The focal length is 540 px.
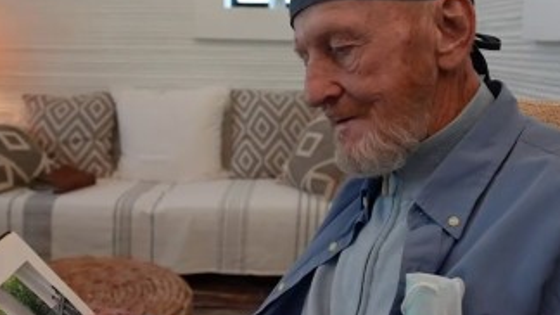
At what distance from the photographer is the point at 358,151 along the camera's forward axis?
2.58 ft

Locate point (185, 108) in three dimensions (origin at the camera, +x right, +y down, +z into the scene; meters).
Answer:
(-0.49, -0.26, 2.85)

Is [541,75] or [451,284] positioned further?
[541,75]

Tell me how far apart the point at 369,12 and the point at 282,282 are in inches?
18.1

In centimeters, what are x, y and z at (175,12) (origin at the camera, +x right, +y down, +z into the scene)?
(-59, -81, 304)

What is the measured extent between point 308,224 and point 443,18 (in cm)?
166

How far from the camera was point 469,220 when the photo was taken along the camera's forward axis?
671 mm

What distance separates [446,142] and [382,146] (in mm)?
93

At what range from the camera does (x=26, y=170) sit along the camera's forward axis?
8.36 feet

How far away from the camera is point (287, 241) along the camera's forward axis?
2337mm

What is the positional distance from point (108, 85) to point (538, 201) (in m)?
2.89

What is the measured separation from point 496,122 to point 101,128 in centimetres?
247

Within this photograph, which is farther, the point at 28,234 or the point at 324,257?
the point at 28,234

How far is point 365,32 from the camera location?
74cm

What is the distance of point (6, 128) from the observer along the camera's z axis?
2.62 m

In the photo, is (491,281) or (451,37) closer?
(491,281)

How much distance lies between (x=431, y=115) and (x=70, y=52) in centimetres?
277

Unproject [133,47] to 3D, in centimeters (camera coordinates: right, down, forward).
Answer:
(-83, -63, 308)

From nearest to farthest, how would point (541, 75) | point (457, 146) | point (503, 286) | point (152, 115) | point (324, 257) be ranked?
point (503, 286) < point (457, 146) < point (324, 257) < point (541, 75) < point (152, 115)

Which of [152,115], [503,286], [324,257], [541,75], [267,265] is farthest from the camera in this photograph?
[152,115]

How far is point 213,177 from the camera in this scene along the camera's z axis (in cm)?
279

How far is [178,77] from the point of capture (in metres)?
3.11
